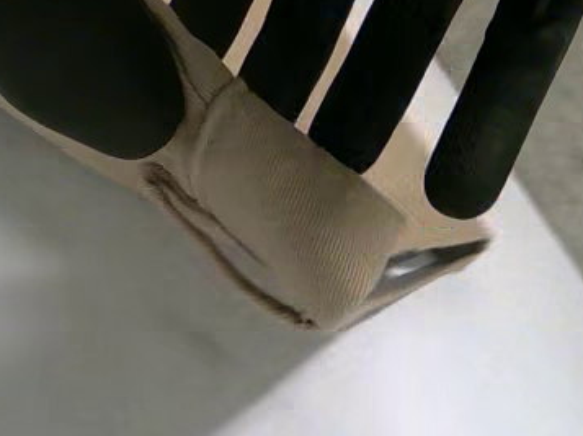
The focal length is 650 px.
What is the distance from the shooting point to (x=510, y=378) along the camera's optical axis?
409mm

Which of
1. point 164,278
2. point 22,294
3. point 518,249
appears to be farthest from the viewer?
point 518,249

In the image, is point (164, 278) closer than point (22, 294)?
No

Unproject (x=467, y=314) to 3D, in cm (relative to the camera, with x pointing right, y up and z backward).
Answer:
(11.3, -6.2, -42.0)

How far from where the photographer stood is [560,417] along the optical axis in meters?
0.428

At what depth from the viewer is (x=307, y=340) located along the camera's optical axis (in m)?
0.295

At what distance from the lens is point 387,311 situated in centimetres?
35.6

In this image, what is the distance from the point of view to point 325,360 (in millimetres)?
297

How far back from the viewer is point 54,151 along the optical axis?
252 mm

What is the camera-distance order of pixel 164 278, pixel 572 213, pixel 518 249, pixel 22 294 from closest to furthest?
1. pixel 22 294
2. pixel 164 278
3. pixel 518 249
4. pixel 572 213

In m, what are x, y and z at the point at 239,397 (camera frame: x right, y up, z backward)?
(-0.020, -0.069, -0.249)

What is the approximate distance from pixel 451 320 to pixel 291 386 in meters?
0.161

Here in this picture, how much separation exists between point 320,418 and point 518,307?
0.261 m

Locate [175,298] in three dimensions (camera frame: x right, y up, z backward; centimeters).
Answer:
(-4.6, -3.1, -25.3)

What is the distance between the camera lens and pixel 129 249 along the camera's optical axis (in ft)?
0.820

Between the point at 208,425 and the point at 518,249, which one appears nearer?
the point at 208,425

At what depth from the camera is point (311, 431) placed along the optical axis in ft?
0.871

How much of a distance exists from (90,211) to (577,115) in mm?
535

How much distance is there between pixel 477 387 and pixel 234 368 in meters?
0.180

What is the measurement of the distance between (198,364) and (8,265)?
7.8cm

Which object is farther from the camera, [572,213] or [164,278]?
[572,213]

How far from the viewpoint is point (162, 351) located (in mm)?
235

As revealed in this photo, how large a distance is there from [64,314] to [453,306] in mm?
265
